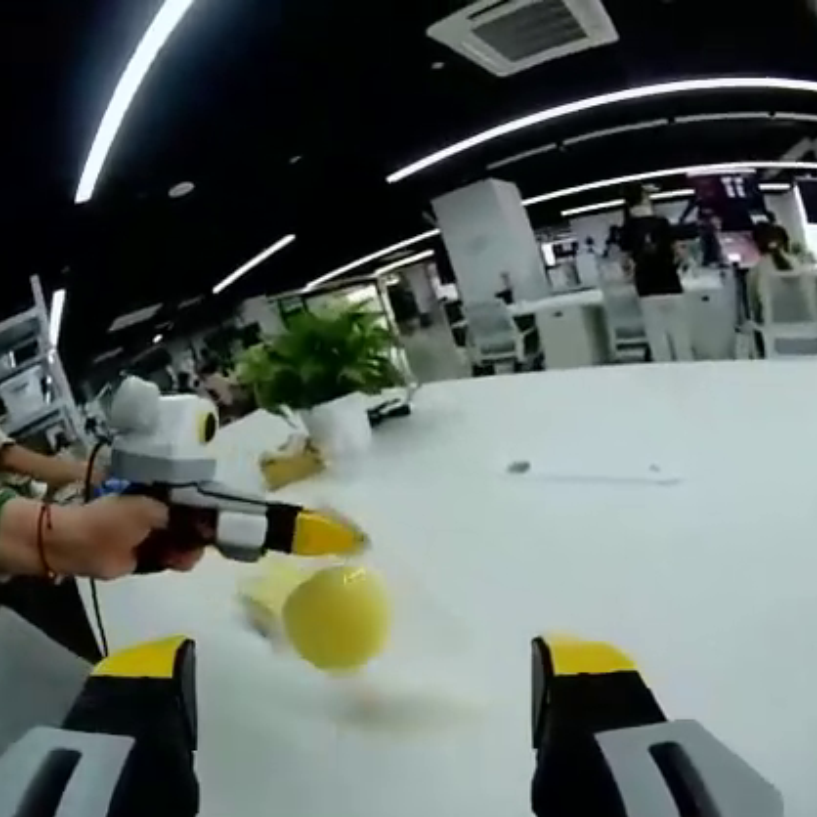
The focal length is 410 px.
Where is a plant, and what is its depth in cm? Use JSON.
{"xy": [331, 352], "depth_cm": 84.3}
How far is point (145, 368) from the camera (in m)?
5.182
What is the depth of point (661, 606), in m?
0.269
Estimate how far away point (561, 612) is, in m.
0.318
